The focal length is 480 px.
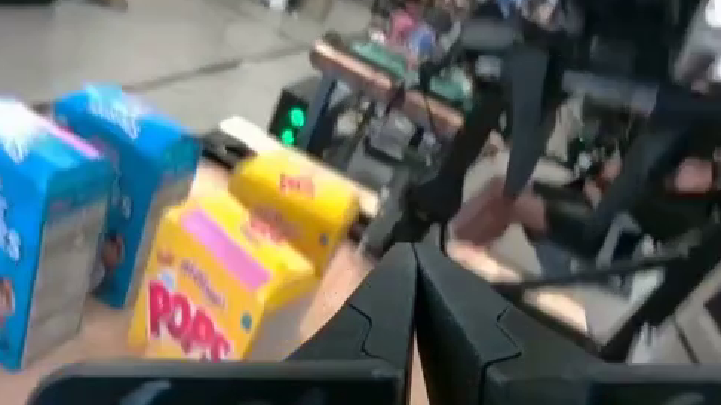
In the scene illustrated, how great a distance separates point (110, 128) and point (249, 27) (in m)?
4.839

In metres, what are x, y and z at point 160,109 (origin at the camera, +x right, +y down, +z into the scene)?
(-1.149, -0.541, 2.780)

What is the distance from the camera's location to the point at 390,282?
0.083 m

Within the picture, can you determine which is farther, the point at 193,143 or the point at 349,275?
the point at 349,275

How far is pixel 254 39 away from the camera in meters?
4.452

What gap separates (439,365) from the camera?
8.1 centimetres

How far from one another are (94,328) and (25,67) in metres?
2.909

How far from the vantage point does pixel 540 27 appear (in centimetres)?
27.6

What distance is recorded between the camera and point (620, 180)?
24.0 cm

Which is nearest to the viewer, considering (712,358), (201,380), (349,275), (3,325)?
(201,380)

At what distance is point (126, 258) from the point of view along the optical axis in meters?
0.299

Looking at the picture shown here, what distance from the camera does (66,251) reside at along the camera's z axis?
24.2 cm

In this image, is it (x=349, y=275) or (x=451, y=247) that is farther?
(x=451, y=247)

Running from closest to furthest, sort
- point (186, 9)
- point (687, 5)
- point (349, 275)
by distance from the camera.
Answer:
point (687, 5) < point (349, 275) < point (186, 9)

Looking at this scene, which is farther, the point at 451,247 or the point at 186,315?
the point at 451,247

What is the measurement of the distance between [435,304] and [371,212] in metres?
0.782

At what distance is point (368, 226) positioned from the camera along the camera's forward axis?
813 mm

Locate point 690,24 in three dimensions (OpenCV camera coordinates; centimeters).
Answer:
(16.6, -8.9, 23.1)

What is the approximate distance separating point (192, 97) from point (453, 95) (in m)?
1.852

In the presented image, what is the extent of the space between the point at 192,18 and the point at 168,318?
15.121 ft

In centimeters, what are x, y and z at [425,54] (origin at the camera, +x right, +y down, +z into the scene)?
(29.4, -67.4, 215.0)

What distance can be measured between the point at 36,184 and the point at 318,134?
6.790 feet

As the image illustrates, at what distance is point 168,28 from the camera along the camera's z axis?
3849 mm
